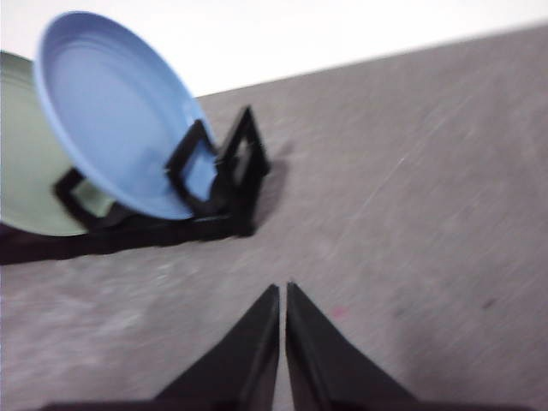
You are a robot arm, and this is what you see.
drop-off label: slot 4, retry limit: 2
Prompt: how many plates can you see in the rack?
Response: There are two plates in the rack.

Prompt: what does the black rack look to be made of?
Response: It looks like it's made of plastic.

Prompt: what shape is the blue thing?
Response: It's a round, flat disc.

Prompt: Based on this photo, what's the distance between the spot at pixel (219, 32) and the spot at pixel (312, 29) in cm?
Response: 15.6

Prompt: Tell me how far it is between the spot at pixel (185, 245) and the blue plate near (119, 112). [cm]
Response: 13.8

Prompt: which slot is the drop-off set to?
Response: The drop-off is set to slot 4.

